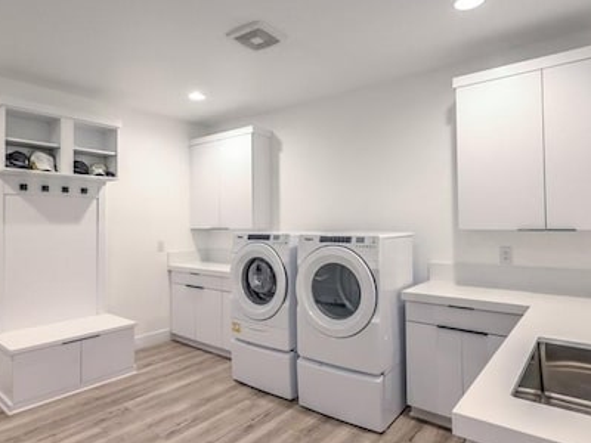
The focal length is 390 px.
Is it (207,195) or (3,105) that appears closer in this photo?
(3,105)

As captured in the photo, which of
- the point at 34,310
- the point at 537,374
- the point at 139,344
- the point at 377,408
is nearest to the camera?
the point at 537,374

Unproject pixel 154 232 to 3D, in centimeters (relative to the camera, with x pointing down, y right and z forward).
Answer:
(12, -155, 410)

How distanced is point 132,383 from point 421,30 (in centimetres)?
335

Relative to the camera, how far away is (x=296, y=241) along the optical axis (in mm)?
2931

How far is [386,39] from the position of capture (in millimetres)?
2546

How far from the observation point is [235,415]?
2634mm

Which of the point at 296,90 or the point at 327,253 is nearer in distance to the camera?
the point at 327,253

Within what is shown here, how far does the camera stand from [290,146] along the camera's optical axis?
395 cm

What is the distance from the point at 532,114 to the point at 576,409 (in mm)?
1857

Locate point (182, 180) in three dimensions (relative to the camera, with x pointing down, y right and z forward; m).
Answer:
(-0.47, -1.32, 4.36)

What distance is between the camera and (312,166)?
379 cm

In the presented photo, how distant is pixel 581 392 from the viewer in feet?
4.65

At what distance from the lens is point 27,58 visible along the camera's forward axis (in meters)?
2.66

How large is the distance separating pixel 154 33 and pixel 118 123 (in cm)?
132

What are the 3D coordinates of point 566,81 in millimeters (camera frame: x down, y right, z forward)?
(-801, 1538, 2296)

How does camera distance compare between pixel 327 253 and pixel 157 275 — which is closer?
pixel 327 253

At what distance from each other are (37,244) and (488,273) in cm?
353

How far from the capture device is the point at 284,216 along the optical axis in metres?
4.01

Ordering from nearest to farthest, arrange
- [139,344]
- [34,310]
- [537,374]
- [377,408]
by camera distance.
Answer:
[537,374] → [377,408] → [34,310] → [139,344]

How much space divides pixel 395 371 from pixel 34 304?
2.87m

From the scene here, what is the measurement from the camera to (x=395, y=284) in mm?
2652

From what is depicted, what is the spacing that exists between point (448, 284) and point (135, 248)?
117 inches
